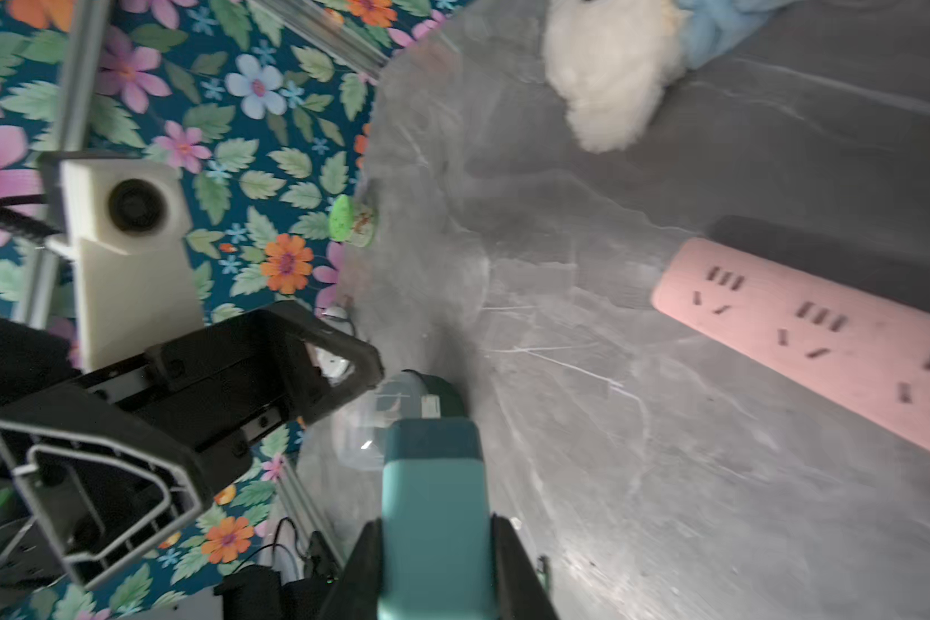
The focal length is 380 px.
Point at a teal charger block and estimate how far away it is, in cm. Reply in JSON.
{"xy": [437, 614], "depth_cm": 6.8}
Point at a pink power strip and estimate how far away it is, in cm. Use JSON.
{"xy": [855, 346], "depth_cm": 16.2}
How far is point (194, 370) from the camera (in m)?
0.167
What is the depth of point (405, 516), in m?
0.078
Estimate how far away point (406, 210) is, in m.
0.539
